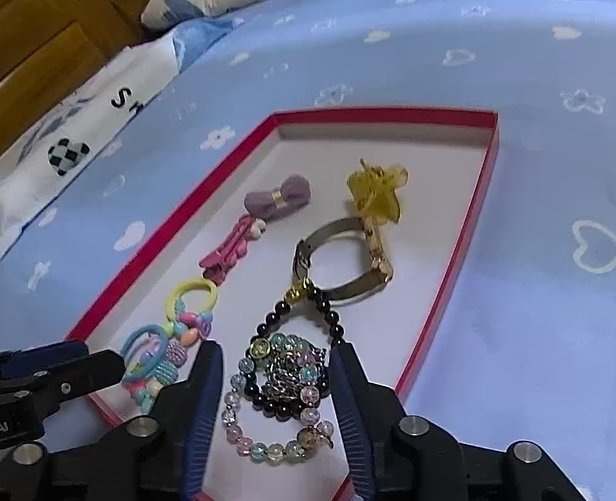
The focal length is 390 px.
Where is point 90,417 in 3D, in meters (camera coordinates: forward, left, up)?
(0.206, 0.136, -0.108)

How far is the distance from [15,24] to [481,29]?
3.400 feet

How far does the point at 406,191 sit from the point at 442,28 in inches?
11.57

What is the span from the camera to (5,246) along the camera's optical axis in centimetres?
45.1

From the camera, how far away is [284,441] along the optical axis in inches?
6.46

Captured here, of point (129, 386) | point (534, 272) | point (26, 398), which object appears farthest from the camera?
point (129, 386)

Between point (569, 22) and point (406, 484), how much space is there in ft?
1.63

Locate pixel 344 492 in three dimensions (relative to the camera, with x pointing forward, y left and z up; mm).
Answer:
(120, -15, -86)

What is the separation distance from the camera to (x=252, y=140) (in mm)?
338

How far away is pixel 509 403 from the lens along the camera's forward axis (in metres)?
0.14

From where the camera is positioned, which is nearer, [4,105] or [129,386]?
[129,386]

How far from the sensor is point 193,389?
0.09 meters

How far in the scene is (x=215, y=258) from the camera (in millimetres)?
251

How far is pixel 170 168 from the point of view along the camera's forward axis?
0.41 m

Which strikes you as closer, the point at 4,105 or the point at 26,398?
the point at 26,398

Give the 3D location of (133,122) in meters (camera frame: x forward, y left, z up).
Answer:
(0.588, 0.289, 0.216)

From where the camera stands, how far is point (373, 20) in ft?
1.62

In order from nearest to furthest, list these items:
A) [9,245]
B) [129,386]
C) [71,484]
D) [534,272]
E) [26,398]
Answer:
[71,484], [26,398], [534,272], [129,386], [9,245]

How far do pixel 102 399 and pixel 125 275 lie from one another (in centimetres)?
9.2

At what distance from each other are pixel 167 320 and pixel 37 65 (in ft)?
3.05

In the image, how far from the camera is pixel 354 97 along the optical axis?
0.36 m

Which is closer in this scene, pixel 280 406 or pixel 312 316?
pixel 280 406

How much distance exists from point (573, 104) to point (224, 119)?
0.37 metres
